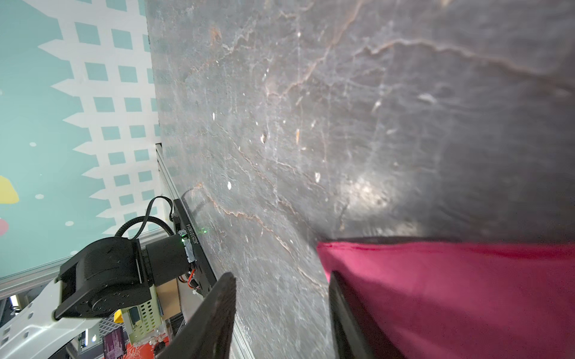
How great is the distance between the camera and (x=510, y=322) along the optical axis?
0.049 metres

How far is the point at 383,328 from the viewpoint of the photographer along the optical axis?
0.076 m

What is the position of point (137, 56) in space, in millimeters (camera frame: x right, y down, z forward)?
(-306, -229, 424)

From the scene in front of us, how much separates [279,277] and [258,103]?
10.9 cm

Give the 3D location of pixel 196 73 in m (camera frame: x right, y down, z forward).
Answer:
(-0.083, -0.090, 0.197)

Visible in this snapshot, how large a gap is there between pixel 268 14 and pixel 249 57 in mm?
26

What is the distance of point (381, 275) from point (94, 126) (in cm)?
58.6

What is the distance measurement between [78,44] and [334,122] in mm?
527

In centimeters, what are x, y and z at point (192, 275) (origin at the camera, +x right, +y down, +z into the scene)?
(-14.2, 15.3, 31.8)

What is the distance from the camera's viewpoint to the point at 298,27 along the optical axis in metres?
0.087

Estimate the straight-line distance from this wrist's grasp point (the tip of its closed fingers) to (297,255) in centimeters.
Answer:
2.5

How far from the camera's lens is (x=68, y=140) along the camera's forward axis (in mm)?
421

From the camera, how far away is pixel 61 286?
253 mm

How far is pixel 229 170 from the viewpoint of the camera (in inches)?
6.82

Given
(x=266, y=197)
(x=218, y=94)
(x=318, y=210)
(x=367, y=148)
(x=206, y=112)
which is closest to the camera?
(x=367, y=148)

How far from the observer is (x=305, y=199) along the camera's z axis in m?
0.104

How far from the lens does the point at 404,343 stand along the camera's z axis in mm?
70

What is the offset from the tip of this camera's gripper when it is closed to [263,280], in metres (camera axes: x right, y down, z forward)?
(-0.014, 0.030, 0.065)

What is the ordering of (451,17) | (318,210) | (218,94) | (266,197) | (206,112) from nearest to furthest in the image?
(451,17) → (318,210) → (266,197) → (218,94) → (206,112)

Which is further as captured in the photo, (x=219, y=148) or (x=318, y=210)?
(x=219, y=148)

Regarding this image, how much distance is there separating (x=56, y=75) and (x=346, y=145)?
21.67 inches

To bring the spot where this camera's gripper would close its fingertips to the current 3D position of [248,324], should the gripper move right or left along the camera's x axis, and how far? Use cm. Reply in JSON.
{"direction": "left", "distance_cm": 3.3}

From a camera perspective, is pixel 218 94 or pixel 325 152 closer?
pixel 325 152

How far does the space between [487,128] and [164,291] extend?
785 millimetres

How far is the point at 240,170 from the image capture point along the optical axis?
159 millimetres

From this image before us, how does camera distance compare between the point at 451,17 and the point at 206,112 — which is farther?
the point at 206,112

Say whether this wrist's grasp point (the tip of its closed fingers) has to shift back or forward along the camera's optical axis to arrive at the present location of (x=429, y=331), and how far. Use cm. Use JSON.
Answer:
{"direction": "back", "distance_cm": 3.1}
